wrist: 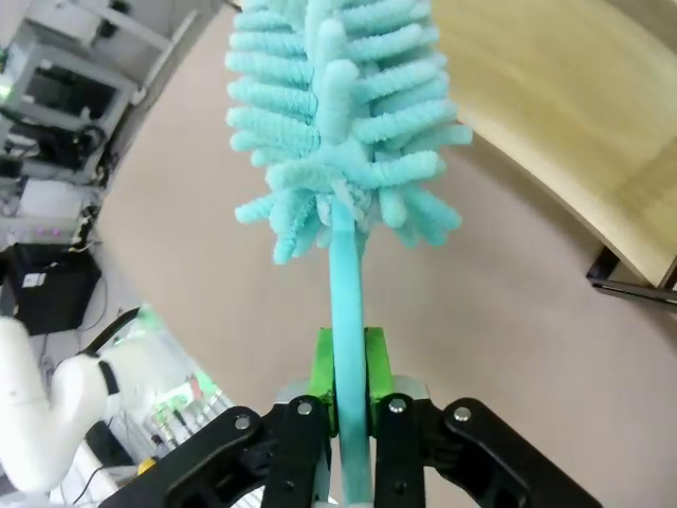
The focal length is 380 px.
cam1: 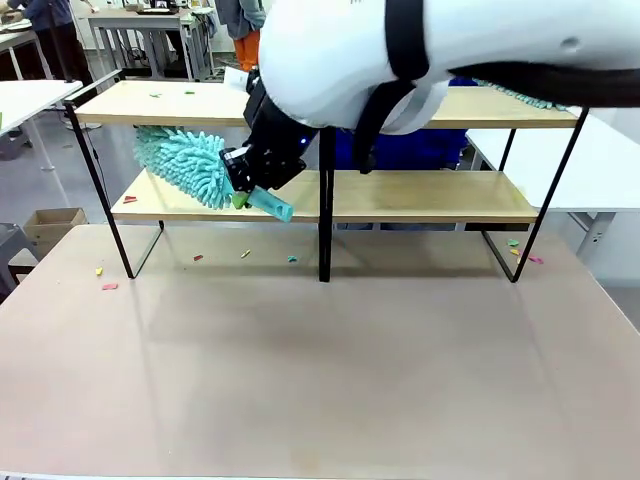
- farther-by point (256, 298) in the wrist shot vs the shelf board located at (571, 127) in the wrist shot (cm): 26
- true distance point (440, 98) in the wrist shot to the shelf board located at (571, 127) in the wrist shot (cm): 15
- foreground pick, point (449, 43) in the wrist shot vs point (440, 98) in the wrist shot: point (440, 98) in the wrist shot
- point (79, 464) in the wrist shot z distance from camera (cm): 68
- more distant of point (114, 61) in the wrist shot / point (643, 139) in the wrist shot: point (114, 61) in the wrist shot
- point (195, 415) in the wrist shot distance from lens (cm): 66
